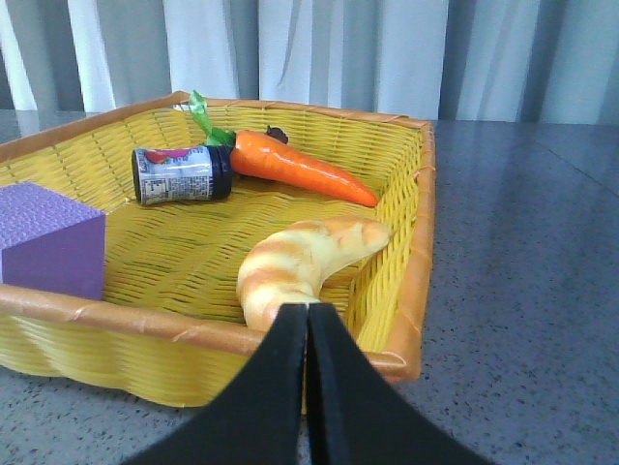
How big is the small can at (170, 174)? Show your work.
Real size: about 7.9 cm
Edges: (134, 176), (232, 173)
Size in pixels = sqrt((232 - 134)^2 + (176 - 173)^2) = 98 px
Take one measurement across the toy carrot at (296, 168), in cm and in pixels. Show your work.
Real size: about 18.3 cm
Edges: (196, 122), (375, 204)
Size in pixels = sqrt((375 - 196)^2 + (204 - 122)^2) = 197 px
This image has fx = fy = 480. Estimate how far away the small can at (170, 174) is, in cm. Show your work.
Distance = focal length * real size / size in pixels = 480 * 7.9 / 98 = 38.7 cm
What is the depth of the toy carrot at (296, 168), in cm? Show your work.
Distance = focal length * real size / size in pixels = 480 * 18.3 / 197 = 44.6 cm
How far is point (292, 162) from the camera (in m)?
0.42
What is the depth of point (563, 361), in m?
0.27
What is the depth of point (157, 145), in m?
0.47
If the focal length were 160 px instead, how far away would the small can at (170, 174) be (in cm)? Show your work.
Distance = focal length * real size / size in pixels = 160 * 7.9 / 98 = 12.9 cm
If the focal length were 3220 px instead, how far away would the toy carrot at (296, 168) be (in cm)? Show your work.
Distance = focal length * real size / size in pixels = 3220 * 18.3 / 197 = 299.1 cm
